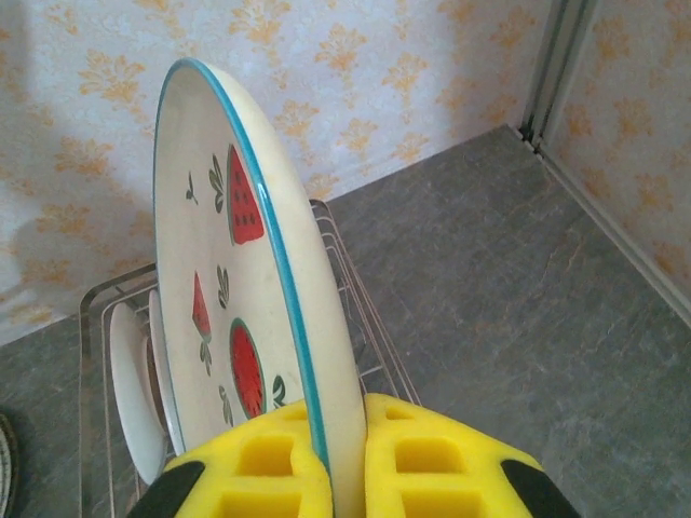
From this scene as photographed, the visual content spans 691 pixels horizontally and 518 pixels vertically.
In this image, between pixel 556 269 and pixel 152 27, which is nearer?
pixel 152 27

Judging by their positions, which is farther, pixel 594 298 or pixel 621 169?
pixel 621 169

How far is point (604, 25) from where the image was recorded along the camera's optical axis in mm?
478

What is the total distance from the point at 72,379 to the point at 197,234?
1.639 feet

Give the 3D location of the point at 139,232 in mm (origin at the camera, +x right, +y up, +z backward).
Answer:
(-266, 29, -532)

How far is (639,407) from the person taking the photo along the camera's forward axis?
0.436m

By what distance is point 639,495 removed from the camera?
40.1 cm

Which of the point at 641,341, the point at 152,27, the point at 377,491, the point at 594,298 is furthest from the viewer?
the point at 594,298

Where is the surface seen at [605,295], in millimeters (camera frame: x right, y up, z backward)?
(302, -47, -496)

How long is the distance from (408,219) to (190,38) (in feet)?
1.121

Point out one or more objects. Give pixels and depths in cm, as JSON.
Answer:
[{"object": "watermelon plate", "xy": [203, 259], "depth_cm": 19.0}]

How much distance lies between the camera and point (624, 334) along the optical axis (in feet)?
1.549

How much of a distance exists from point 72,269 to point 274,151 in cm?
57.3

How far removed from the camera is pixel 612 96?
50.9cm

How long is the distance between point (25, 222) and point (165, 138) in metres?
0.396

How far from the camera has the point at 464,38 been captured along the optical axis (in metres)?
0.491

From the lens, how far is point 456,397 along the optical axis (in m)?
0.468

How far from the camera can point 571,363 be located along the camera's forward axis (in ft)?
1.529
